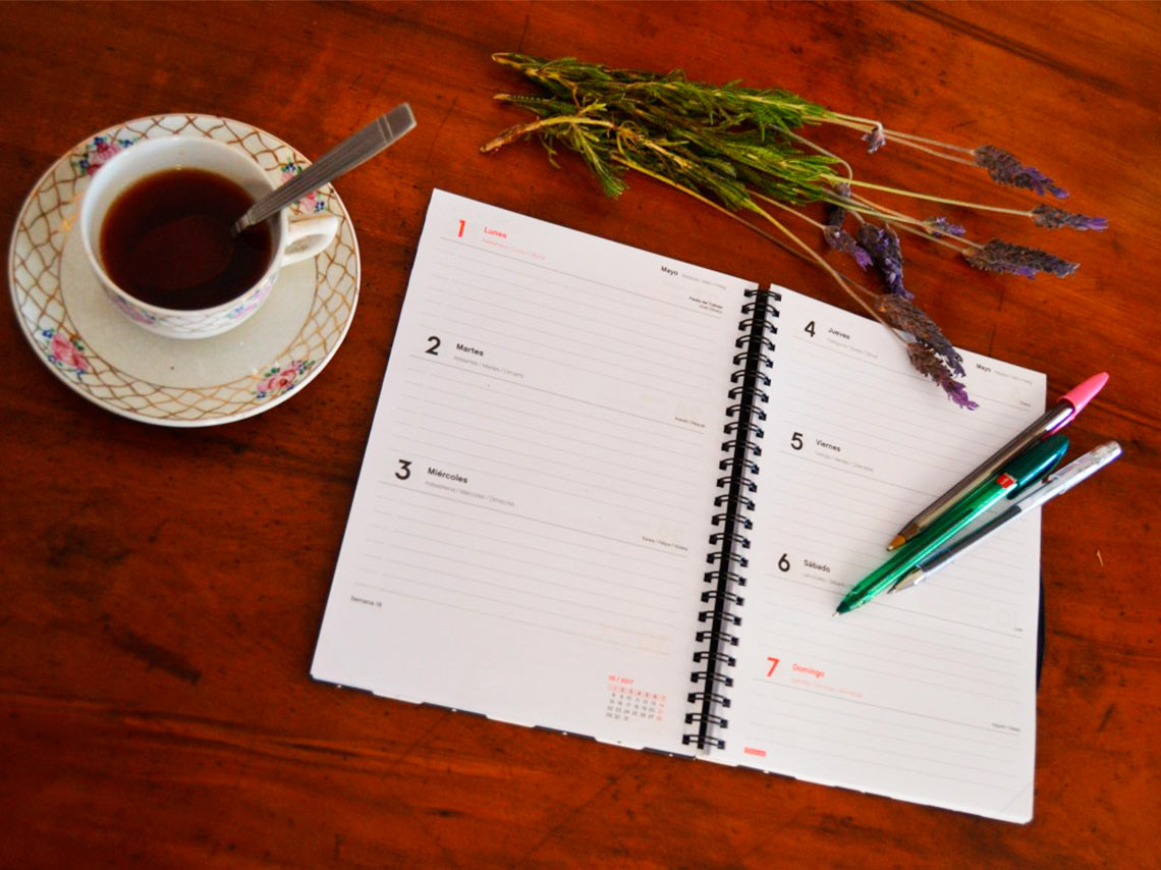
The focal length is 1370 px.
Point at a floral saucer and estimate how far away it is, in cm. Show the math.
Location: (158, 359)
Edge pixels: (8, 262), (346, 331)
Size in pixels = √((346 - 8)² + (331 - 262)²) = 345 px
True size ≈ 14.1 cm
Distance = focal length × true size / size in pixels = 1370 × 14.1 / 345 = 56.0 cm
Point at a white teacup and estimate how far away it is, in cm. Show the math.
Location: (208, 162)
Edge pixels: (90, 189), (306, 259)
Size in pixels = √((306 - 90)² + (259 - 189)²) = 227 px
True size ≈ 9.0 cm
Distance = focal length × true size / size in pixels = 1370 × 9.0 / 227 = 54.3 cm
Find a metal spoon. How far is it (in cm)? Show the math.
Location: (222, 236)
Edge pixels: (155, 278), (412, 115)
Size in pixels = √((412 - 155)² + (278 - 115)²) = 304 px
True size ≈ 12.3 cm
Distance = focal length × true size / size in pixels = 1370 × 12.3 / 304 = 55.4 cm
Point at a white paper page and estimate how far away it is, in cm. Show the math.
Location: (540, 480)
Edge pixels: (503, 717), (572, 233)
Size in pixels = √((572 - 503)² + (717 - 233)²) = 489 px
True size ≈ 21.8 cm
Distance = focal length × true size / size in pixels = 1370 × 21.8 / 489 = 61.1 cm
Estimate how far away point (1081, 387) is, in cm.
68.1
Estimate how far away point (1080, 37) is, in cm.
75.7
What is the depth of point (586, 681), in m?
0.598
